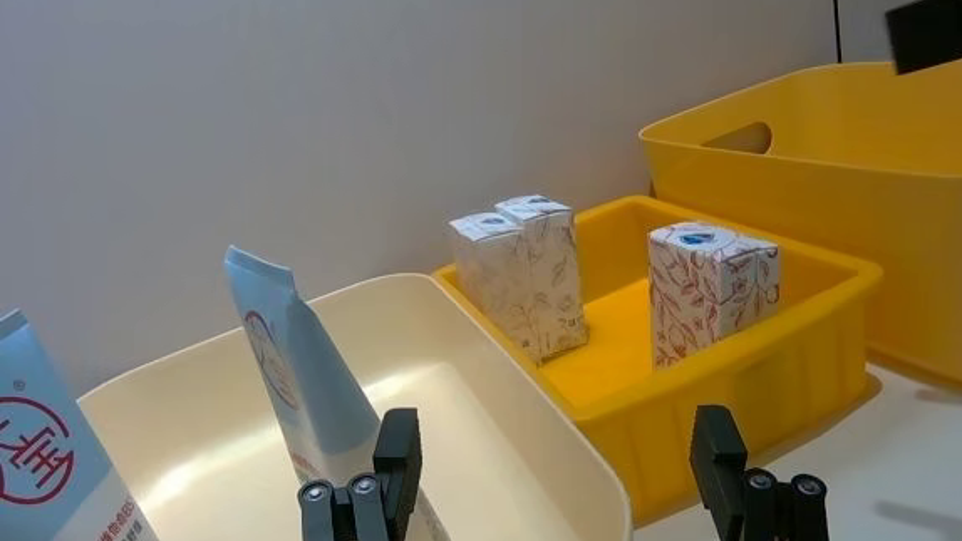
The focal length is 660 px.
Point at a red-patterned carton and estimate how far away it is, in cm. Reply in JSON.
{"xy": [713, 277], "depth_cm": 29.7}
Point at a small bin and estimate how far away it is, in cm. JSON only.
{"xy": [791, 369], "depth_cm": 31.0}
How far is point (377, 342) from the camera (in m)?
0.476
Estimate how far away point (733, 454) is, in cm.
16.1
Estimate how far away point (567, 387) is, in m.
0.421
